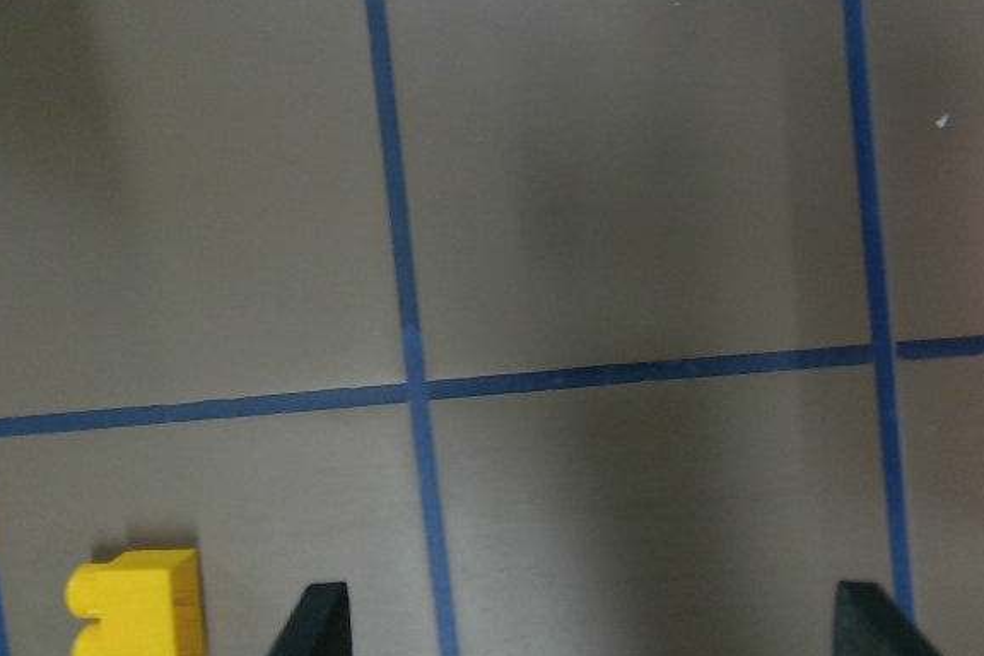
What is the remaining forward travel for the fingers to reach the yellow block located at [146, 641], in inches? 8.6 inches.
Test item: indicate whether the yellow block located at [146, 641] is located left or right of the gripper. Left.
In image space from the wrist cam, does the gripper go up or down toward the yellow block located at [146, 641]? Down.
